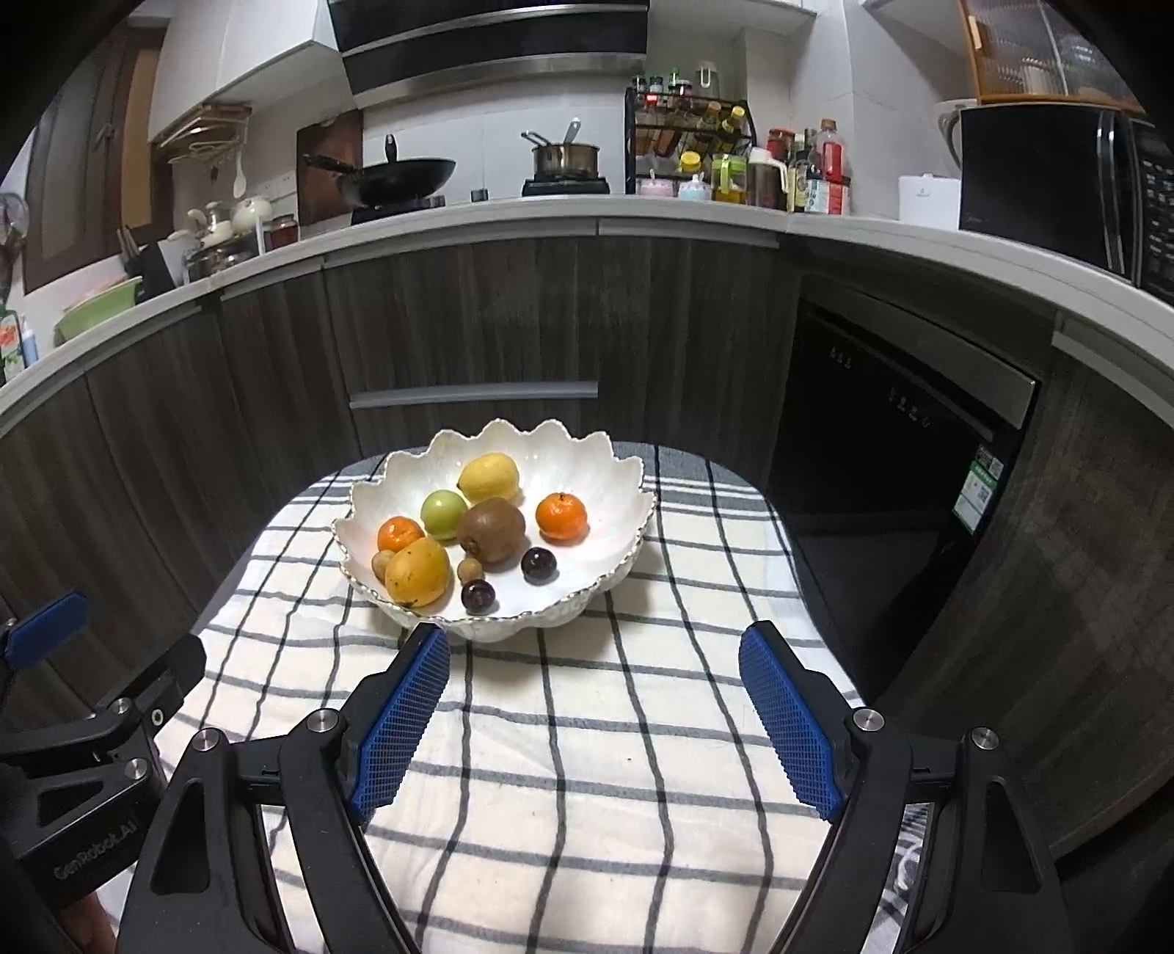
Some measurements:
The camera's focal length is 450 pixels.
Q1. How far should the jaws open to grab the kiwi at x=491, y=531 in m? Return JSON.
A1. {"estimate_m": 0.055}

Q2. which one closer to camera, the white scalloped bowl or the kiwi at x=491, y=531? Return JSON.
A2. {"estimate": "kiwi"}

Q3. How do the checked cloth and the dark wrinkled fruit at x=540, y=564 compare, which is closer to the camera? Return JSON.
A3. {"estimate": "checked cloth"}

